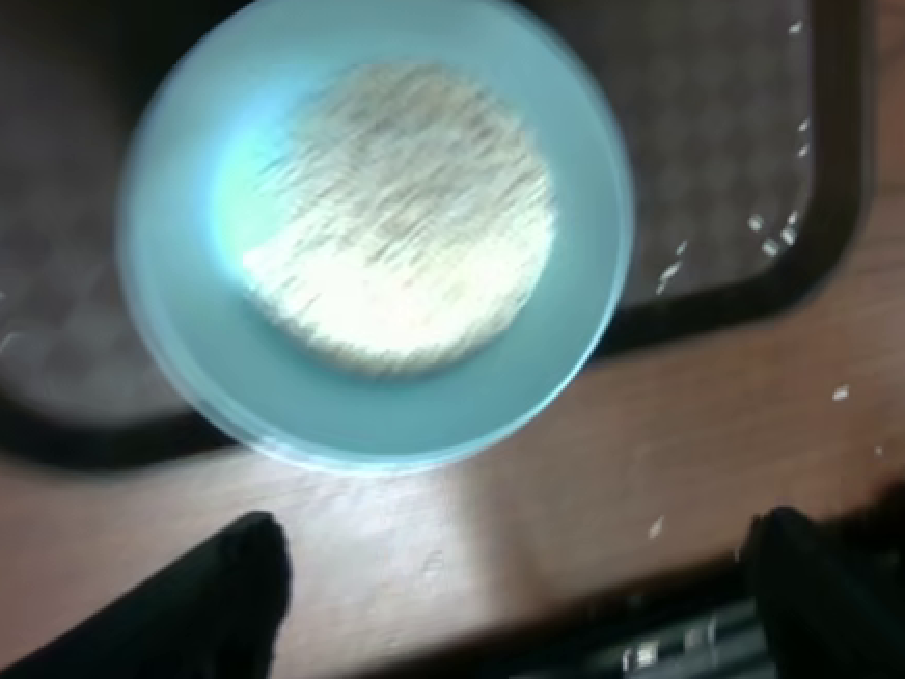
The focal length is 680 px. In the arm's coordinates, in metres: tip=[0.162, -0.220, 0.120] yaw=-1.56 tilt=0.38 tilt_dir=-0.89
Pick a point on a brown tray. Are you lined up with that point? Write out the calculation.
Brown tray: pixel (17, 34)
Going straight down, the gripper lands at: (396, 337)
Offset right in the image ≈ -0.091 m
Offset up in the image ≈ 0.083 m
Image right, in the arm's axes = (cos(yaw), sin(yaw)) = (cos(-1.56), sin(-1.56)) = (0.011, -1.000)
Image up, in the arm's axes = (-sin(yaw), cos(yaw)) = (1.000, 0.011)
Move = offset right · image right + offset up · image up = -0.091 · (0.011, -1.000) + 0.083 · (1.000, 0.011) = (0.082, 0.092) m
Target = tip + move = (0.162, -0.220) + (0.082, 0.092) = (0.244, -0.128) m
Length of the move = √(0.082² + 0.092²) = 0.123 m
Lined up (within 0.02 m)? 0.123 ≥ 0.02, so no
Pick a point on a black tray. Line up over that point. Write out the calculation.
Black tray: pixel (723, 302)
Going straight down, the gripper lands at: (396, 337)
Offset right in the image ≈ 0.118 m
Offset up in the image ≈ 0.003 m
Image right, in the arm's axes = (cos(yaw), sin(yaw)) = (cos(-1.56), sin(-1.56)) = (0.011, -1.000)
Image up, in the arm's axes = (-sin(yaw), cos(yaw)) = (1.000, 0.011)
Move = offset right · image right + offset up · image up = 0.118 · (0.011, -1.000) + 0.003 · (1.000, 0.011) = (0.004, -0.118) m
Target = tip + move = (0.162, -0.220) + (0.004, -0.118) = (0.166, -0.338) m
Length of the move = √(0.004² + (-0.118)²) = 0.118 m
Already lined up (within 0.02 m)? 0.118 ≥ 0.02, so no
